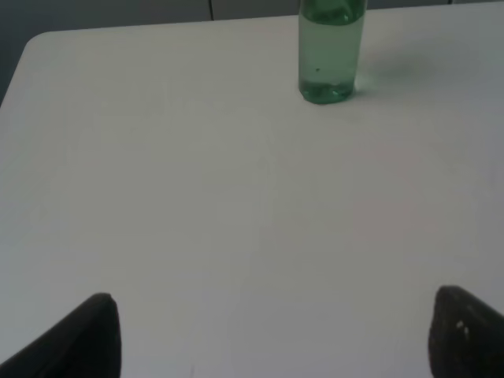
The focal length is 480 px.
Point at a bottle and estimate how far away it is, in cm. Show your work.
Pixel: (331, 24)
Edge pixels: (299, 51), (358, 52)
Span in the image = sqrt((358 - 299)**2 + (52 - 51)**2) = 59 px
Real span ~ 6.1 cm
Depth = focal length * real span / span in the image = 480 * 6.1 / 59 = 49.6 cm
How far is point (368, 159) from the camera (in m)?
0.490
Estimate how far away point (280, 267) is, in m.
0.413
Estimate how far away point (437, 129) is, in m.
0.514
